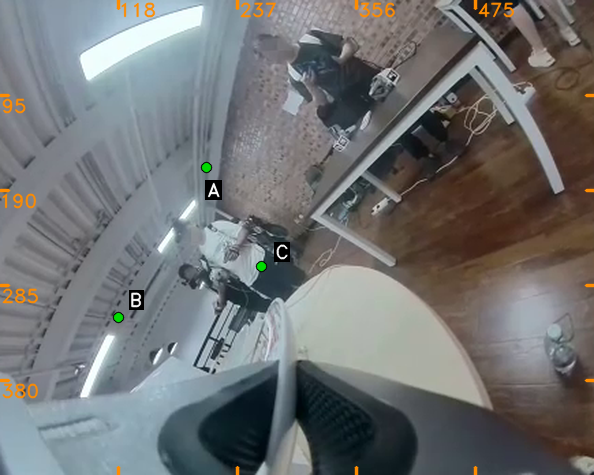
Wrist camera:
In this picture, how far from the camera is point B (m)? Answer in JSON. {"estimate_m": 3.07}
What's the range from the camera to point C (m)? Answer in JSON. {"estimate_m": 1.65}
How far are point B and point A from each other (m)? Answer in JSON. {"estimate_m": 3.47}
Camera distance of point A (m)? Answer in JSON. {"estimate_m": 3.85}
